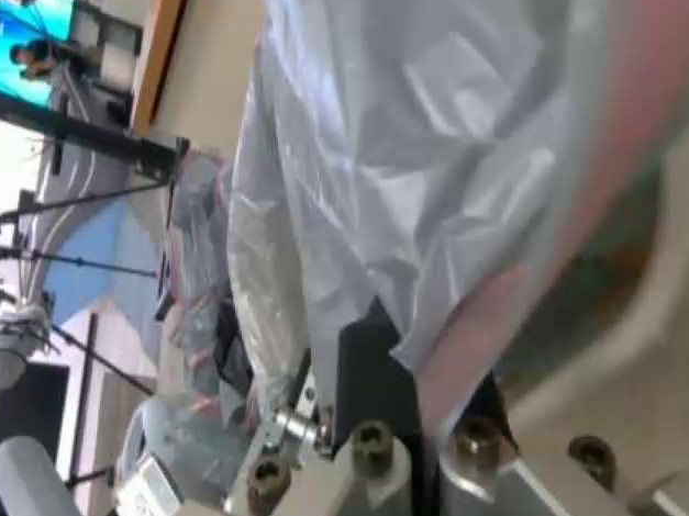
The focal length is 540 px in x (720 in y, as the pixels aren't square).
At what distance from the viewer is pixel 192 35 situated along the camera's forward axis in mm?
415

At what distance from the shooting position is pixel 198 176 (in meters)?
1.184

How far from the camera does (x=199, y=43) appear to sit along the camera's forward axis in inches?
16.56

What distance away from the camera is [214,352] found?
4.109 ft
